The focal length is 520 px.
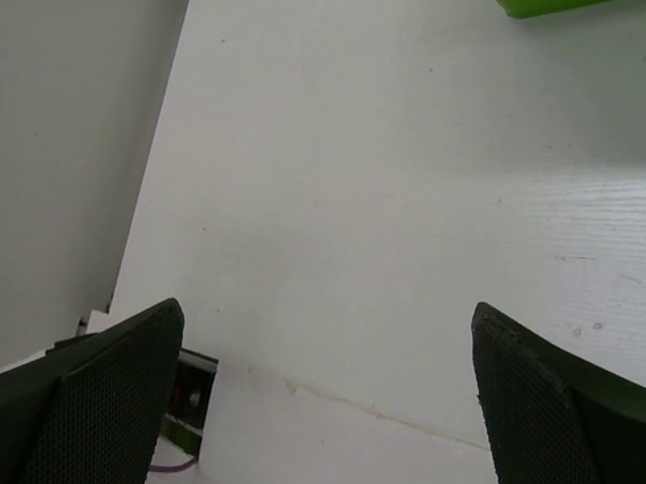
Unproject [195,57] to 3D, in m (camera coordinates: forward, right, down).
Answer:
(0.899, -0.215, -0.312)

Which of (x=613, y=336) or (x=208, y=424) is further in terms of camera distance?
(x=208, y=424)

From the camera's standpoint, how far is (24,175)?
870 millimetres

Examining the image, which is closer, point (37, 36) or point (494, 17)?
point (494, 17)

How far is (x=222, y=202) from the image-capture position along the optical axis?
73.0cm

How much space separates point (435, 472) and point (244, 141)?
498 mm

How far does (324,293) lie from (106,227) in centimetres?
58.6

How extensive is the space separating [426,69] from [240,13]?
1.383 ft

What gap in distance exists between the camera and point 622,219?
36.4 cm

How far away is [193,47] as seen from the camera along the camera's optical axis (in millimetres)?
917

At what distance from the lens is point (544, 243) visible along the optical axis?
400 mm

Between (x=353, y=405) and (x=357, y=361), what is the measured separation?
0.135 ft

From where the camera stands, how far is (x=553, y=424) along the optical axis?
87 mm

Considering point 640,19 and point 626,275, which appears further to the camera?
point 640,19

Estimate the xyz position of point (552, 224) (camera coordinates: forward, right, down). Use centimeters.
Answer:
(39.9, 18.0, -1.3)

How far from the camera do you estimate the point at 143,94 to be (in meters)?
1.01

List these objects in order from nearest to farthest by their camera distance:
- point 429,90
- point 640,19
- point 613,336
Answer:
point 613,336 → point 640,19 → point 429,90

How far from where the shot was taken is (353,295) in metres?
0.52

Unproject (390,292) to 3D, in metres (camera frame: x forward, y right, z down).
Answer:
(0.492, 0.065, 0.048)

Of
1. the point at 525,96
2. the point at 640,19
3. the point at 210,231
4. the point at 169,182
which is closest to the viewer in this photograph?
the point at 640,19

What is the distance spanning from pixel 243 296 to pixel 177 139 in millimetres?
355

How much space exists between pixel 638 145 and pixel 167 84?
0.88 metres

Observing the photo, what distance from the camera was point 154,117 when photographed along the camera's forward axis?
1025 millimetres
